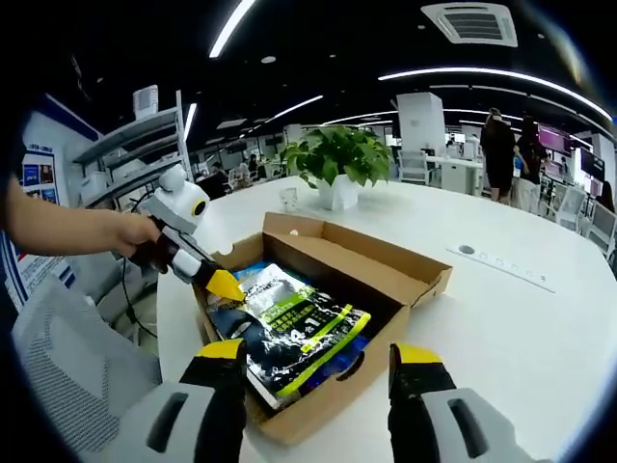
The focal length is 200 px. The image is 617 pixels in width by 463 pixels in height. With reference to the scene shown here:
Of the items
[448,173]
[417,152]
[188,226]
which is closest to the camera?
[188,226]

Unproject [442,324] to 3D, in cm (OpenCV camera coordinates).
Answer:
(17.4, 10.5, 22.9)

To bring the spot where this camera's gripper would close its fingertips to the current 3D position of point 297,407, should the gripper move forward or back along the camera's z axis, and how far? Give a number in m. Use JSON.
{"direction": "back", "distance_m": 0.027}

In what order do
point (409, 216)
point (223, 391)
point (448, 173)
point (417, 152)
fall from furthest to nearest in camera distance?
point (417, 152) → point (448, 173) → point (409, 216) → point (223, 391)

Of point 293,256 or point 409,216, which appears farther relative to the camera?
point 409,216

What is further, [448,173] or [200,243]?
[448,173]

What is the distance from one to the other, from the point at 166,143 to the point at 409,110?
18.082ft

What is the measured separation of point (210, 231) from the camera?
73.6cm

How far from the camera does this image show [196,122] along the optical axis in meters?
3.768

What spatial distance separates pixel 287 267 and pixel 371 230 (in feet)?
0.940

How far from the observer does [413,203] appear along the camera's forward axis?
0.703m

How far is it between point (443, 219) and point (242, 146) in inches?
257.31

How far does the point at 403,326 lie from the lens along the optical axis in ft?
0.555

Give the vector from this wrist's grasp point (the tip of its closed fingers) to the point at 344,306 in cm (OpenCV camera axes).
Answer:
(1.7, 0.4, 7.3)

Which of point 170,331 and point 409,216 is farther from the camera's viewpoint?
point 409,216

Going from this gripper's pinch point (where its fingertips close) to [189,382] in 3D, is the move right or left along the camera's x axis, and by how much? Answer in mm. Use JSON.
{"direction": "left", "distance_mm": 64}

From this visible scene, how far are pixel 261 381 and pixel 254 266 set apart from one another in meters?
0.254

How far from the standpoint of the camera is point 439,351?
195 mm

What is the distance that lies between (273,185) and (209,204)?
0.501 metres

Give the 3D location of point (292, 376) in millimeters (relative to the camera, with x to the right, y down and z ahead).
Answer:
(-19, 102, 138)

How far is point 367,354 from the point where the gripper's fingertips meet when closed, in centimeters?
3.6

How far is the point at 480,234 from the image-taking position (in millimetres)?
423

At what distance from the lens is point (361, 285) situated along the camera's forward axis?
0.206 metres

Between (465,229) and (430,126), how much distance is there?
5192mm

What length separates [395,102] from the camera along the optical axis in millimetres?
4366

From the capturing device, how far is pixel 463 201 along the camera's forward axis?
2.246 feet

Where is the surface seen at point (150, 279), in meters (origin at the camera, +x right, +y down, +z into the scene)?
(-1.778, 0.331, 1.627)
